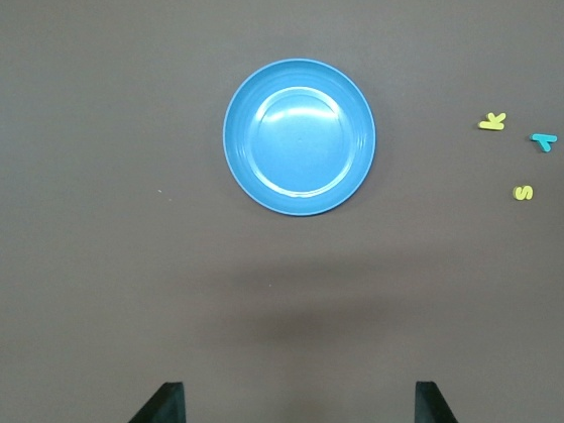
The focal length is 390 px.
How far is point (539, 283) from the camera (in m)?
0.574
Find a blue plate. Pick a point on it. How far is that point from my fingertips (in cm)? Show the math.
Where the fingertips would meet: pixel (301, 390), depth ≈ 16.4 cm
Blue plate: pixel (299, 132), depth ≈ 51.9 cm
Ahead = object depth - fingertip depth = 51.9 - 16.4 = 35.5 cm
Right of the fingertips ≈ -2.5 cm
Down from the fingertips ≈ -20.8 cm
Total distance = √(ahead² + right² + down²) = √(35.5² + (-2.5)² + (-20.8)²) = 41.2 cm
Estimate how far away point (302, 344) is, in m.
0.582
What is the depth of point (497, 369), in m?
0.599
